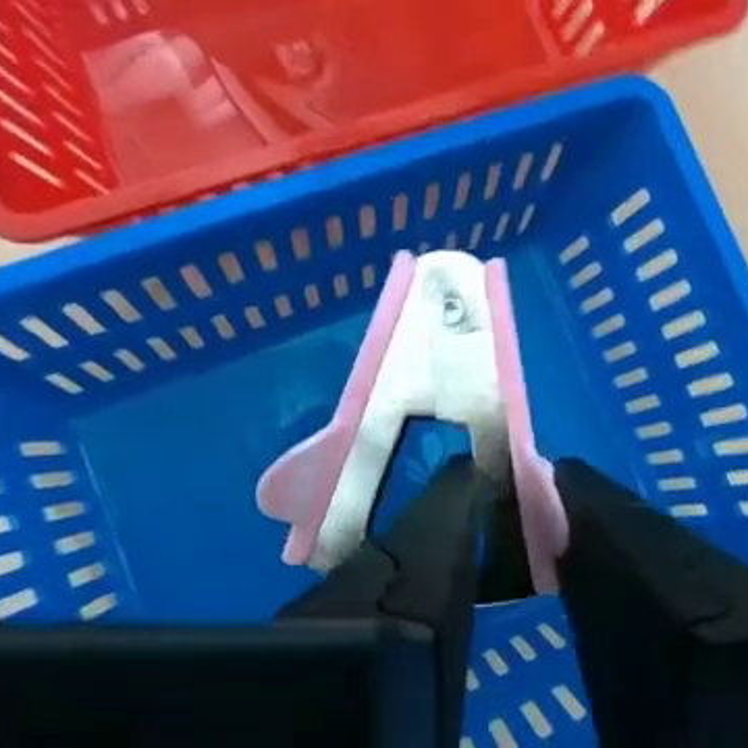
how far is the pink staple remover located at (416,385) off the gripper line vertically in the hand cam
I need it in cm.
up: 1.7
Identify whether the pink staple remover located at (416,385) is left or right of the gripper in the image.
left
